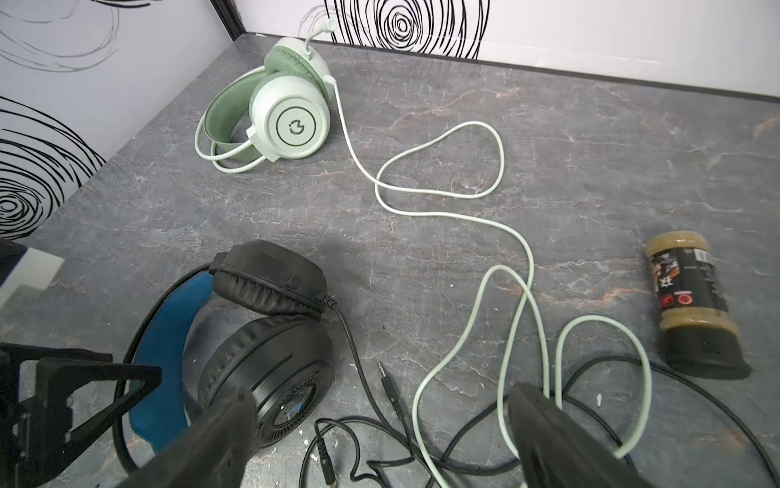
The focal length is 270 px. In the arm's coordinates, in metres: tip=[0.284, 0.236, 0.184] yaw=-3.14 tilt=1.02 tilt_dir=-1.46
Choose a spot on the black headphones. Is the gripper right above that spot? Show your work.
Black headphones: at (274, 358)
Going straight down, the gripper lands at: (411, 410)
Offset right in the picture ≈ -0.089 m
Offset up in the picture ≈ 0.029 m
Picture right, in the arm's axes = (cos(yaw), sin(yaw)) = (cos(-3.14), sin(-3.14)) = (-1.000, -0.002)
Picture up, in the arm's axes = (-sin(yaw), cos(yaw)) = (0.002, -1.000)
Move = offset right × picture right + offset up × picture up = -0.089 × (-1.000, -0.002) + 0.029 × (0.002, -1.000) = (0.089, -0.029) m
Goal = tip + move = (0.284, 0.236) + (0.089, -0.029) = (0.373, 0.207) m
Length of the move = √(0.089² + (-0.029)²) = 0.094 m
Lined up (within 0.02 m)? 0.094 ≥ 0.02, so no
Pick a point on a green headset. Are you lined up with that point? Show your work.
Green headset: at (282, 92)
Going straight down, the gripper lands at: (411, 410)
Offset right in the picture ≈ -0.127 m
Offset up in the picture ≈ 0.306 m
Picture right, in the arm's axes = (cos(yaw), sin(yaw)) = (cos(-3.14), sin(-3.14)) = (-1.000, -0.002)
Picture up, in the arm's axes = (-sin(yaw), cos(yaw)) = (0.002, -1.000)
Move = offset right × picture right + offset up × picture up = -0.127 × (-1.000, -0.002) + 0.306 × (0.002, -1.000) = (0.128, -0.306) m
Goal = tip + move = (0.284, 0.236) + (0.128, -0.306) = (0.412, -0.070) m
Length of the move = √(0.128² + (-0.306)²) = 0.332 m
Lined up (within 0.02 m)? 0.332 ≥ 0.02, so no
